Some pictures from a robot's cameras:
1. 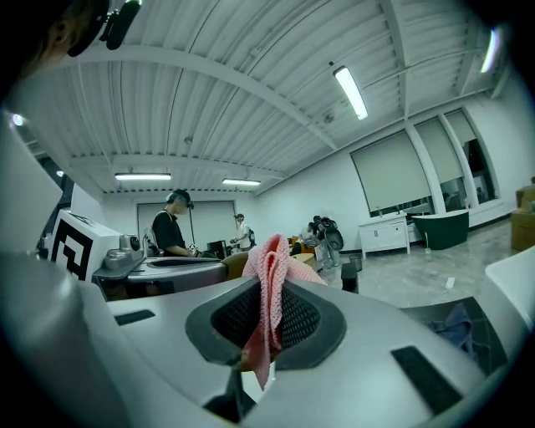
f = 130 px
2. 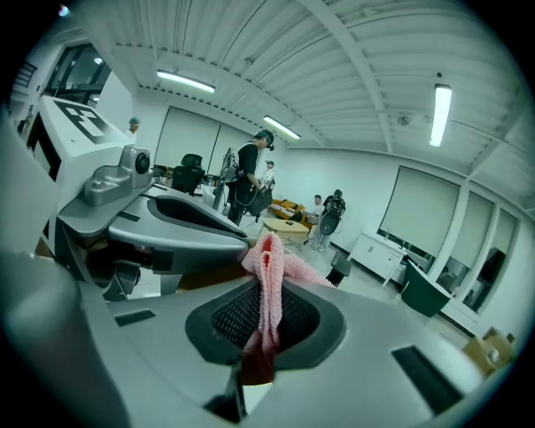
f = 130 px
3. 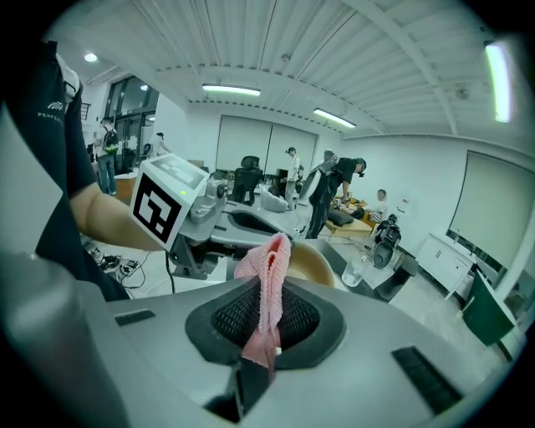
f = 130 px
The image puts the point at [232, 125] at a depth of 3.66 m.
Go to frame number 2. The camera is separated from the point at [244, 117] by 3.53 m.
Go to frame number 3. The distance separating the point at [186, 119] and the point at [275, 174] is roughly 3.63 m.
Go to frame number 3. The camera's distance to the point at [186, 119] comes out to 3.17 m.
